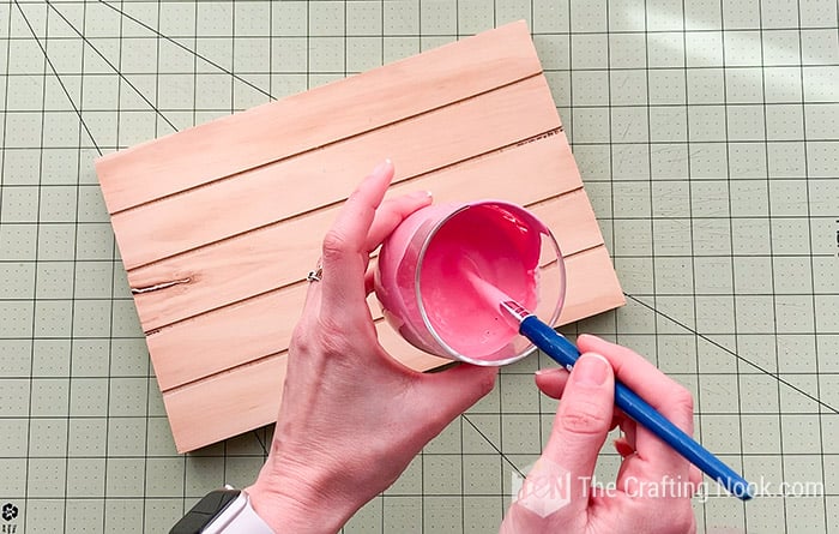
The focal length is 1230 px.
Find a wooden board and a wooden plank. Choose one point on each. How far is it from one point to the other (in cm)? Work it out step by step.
Wooden board: at (291, 189), depth ≈ 83.7 cm
Wooden plank: at (267, 376), depth ≈ 82.8 cm
Difference in the image plane ≈ 12.7 cm
Depth difference = 83.7 - 82.8 = 0.9 cm
Distance = sqrt(difference in the image plane^2 + depth difference^2) = sqrt(12.7^2 + 0.9^2) = 12.7 cm
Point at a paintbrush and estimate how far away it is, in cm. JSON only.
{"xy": [621, 390], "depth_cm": 59.5}
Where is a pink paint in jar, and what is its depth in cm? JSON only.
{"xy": [447, 289], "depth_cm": 62.7}
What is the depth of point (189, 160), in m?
0.843
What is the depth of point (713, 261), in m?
0.865
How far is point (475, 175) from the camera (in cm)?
83.8
